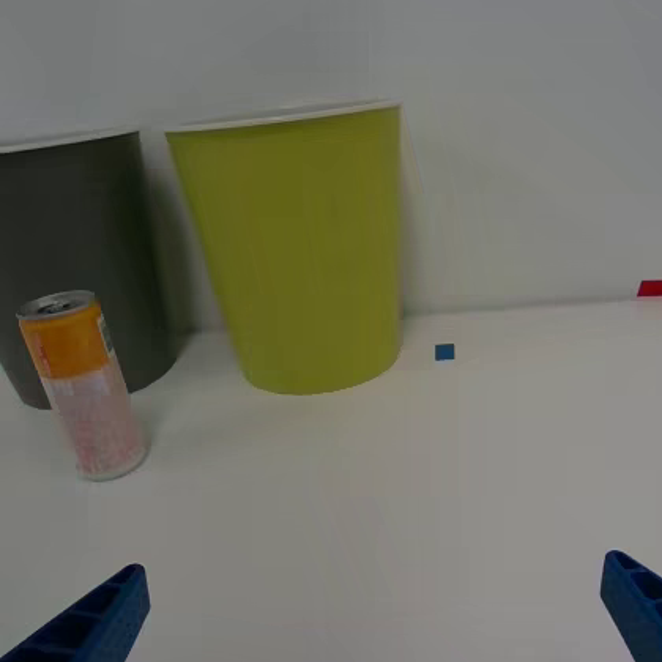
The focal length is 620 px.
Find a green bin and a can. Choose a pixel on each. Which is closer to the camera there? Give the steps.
Green bin: pixel (300, 248), depth: about 48.0 cm
Can: pixel (84, 383), depth: about 42.5 cm
Compare the depths: 42.5 < 48.0
Closer to the camera: can
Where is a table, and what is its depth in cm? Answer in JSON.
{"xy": [472, 552], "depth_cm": 35.9}
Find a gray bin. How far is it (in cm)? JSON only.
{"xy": [81, 254], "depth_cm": 51.3}
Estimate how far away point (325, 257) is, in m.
0.49
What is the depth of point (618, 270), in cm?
66.7
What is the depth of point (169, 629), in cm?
33.0
